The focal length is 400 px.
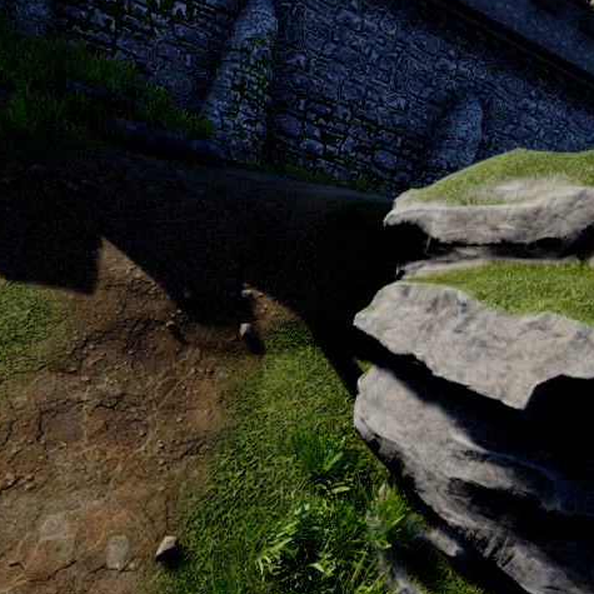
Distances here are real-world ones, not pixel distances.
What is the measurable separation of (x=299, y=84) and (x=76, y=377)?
1596cm

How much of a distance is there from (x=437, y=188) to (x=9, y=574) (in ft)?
20.7

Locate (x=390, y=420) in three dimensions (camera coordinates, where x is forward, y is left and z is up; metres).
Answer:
(4.81, -1.13, -1.52)

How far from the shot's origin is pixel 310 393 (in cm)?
696

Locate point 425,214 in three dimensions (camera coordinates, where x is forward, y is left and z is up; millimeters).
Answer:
(4982, -1558, 984)

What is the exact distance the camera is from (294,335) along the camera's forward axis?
7804 millimetres

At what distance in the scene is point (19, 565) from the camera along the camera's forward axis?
3726 mm

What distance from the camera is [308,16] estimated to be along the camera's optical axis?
16.9 meters

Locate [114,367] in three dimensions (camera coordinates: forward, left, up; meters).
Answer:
(6.06, 2.83, -1.10)

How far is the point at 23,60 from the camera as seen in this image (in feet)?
33.6

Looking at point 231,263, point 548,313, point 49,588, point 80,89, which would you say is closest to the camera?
point 548,313

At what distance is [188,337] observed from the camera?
7.15m

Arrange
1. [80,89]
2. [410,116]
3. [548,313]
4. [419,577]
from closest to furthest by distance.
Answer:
[548,313], [419,577], [80,89], [410,116]

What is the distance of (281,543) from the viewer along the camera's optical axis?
179 inches

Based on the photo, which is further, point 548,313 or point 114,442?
point 114,442

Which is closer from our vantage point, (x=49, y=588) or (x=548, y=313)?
(x=548, y=313)

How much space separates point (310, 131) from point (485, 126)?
29.5ft

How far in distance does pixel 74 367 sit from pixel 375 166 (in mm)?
17127

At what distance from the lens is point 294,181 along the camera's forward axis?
41.5 feet

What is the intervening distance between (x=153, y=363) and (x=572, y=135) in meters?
24.7

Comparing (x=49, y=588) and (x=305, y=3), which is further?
(x=305, y=3)

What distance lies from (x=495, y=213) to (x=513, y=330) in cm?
163

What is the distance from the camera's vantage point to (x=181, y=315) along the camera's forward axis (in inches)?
290
